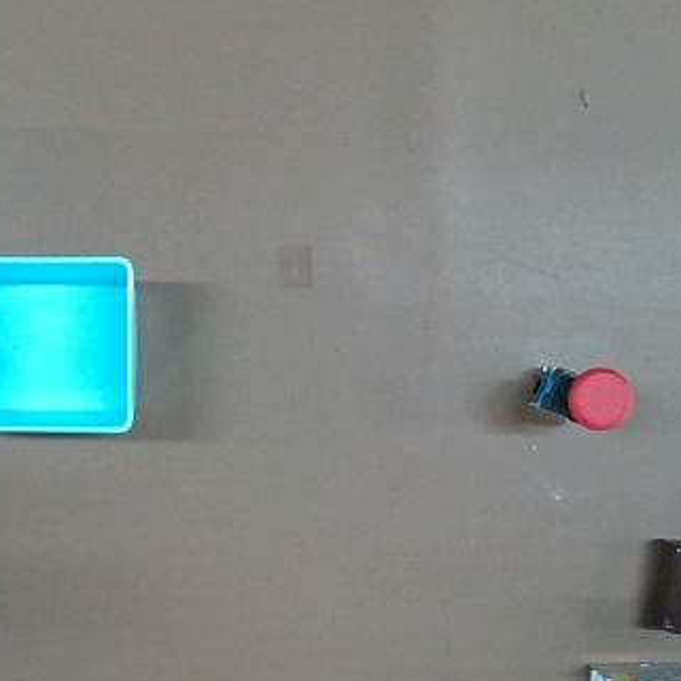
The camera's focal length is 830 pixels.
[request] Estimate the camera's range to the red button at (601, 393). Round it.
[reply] 50 cm.
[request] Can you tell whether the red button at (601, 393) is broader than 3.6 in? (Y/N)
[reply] N.
